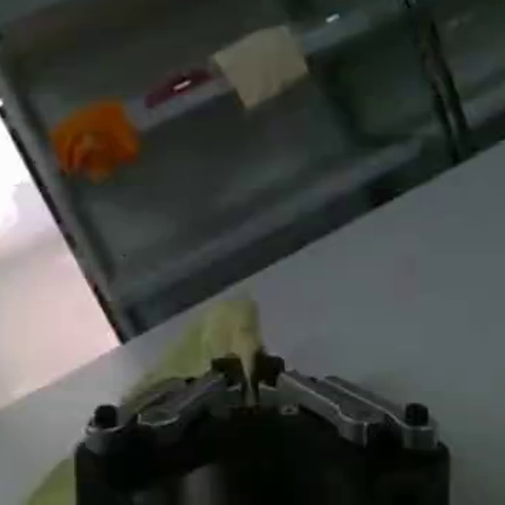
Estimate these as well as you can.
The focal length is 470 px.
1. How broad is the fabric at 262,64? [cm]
Best guess: 19.8 centimeters.
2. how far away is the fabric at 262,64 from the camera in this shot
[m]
I'd say 1.151 meters.
